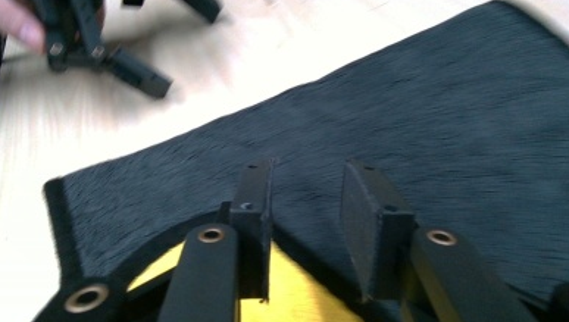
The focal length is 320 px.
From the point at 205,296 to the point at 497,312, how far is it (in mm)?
46

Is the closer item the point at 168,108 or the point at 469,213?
the point at 469,213

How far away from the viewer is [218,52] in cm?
25.4

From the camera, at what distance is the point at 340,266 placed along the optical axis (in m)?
0.14

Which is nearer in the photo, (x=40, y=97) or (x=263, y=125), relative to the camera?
(x=263, y=125)

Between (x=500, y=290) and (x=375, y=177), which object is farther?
(x=375, y=177)

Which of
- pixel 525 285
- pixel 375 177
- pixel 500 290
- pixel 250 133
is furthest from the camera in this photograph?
pixel 250 133

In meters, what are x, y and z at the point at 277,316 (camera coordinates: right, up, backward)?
(-0.003, -0.063, -0.128)

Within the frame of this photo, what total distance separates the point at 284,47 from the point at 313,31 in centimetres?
2.7

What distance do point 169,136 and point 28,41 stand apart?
108 mm

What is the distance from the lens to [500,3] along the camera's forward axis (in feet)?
0.65

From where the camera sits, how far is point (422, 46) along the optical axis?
7.91 inches

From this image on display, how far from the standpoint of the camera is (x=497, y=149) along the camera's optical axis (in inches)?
6.14

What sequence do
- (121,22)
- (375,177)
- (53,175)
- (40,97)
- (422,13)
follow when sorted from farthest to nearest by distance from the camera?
1. (121,22)
2. (40,97)
3. (422,13)
4. (53,175)
5. (375,177)

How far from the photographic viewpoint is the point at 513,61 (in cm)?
18.2

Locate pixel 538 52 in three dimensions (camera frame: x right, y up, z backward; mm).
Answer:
(142, 61, -180)

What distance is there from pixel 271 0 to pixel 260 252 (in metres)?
0.27

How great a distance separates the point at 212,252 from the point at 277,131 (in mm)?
126

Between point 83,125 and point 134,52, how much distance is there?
8.5 cm

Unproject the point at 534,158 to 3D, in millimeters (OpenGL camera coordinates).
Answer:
(116, 1, -150)

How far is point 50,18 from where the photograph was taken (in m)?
0.19

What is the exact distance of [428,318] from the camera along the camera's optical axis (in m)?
0.07

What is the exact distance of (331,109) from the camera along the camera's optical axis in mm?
188
